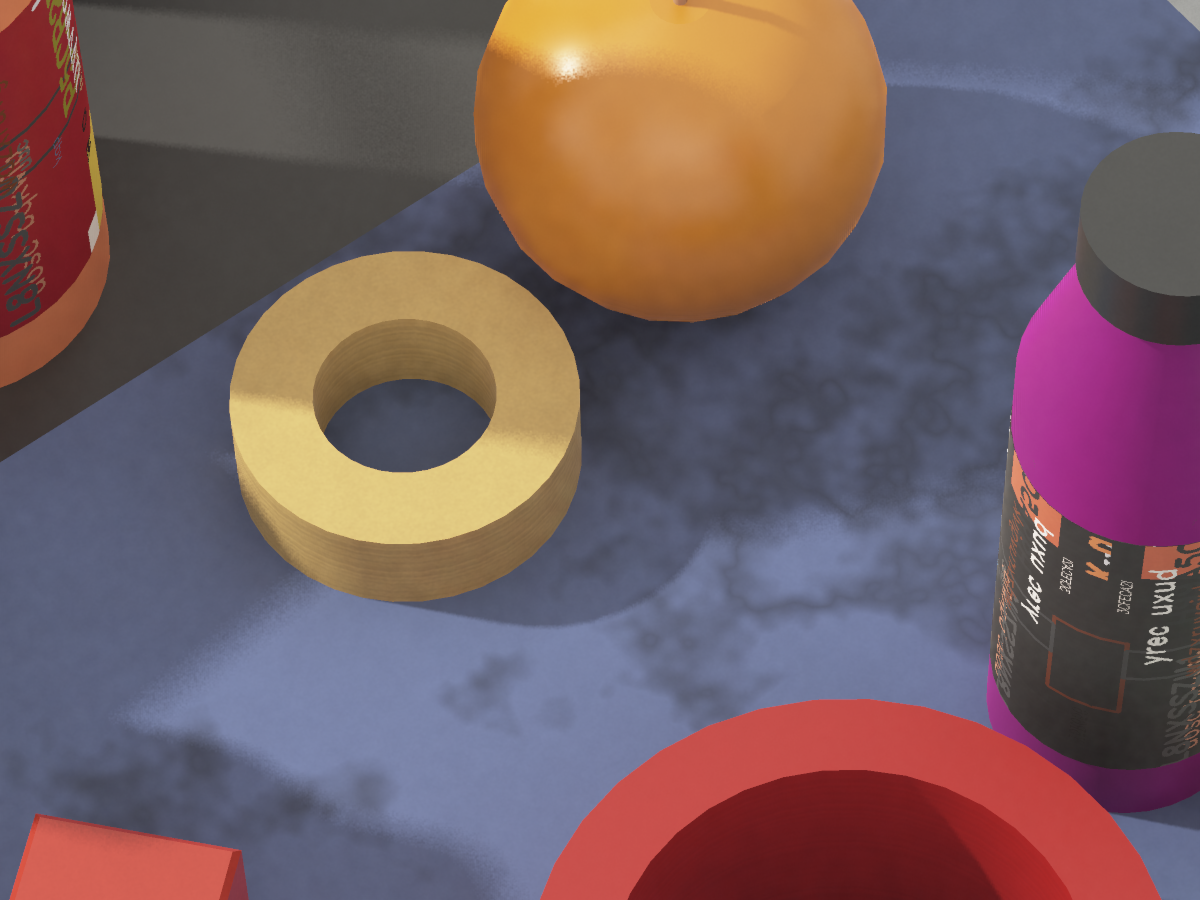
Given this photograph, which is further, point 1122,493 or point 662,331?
point 662,331

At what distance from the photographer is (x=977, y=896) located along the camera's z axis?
0.886 meters

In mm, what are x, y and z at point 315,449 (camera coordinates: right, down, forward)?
(-49, 0, 934)

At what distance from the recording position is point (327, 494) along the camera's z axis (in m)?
0.929

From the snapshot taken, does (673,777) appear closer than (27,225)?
Yes

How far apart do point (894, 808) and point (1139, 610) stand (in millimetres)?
52

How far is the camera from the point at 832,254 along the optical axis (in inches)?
37.42

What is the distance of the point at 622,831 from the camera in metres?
0.860

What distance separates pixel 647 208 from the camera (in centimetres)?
92.3

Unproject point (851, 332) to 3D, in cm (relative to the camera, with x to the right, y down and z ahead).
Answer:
(4.5, -2.1, 96.9)

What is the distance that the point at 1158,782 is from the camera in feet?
2.977

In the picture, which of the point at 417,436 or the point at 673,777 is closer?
the point at 673,777

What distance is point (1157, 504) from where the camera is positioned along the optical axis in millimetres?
833

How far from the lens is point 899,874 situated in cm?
89.2

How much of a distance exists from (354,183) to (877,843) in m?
0.178

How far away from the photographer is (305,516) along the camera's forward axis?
927 mm

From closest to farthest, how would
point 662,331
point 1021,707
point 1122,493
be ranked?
point 1122,493
point 1021,707
point 662,331

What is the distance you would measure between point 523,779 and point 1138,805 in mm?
104

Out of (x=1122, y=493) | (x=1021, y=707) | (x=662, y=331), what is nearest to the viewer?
(x=1122, y=493)

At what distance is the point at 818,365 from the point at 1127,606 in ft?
0.400

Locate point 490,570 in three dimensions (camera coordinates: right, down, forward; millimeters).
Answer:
(-19, 21, 938)

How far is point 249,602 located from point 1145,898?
0.177 m

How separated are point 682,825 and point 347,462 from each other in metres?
0.108
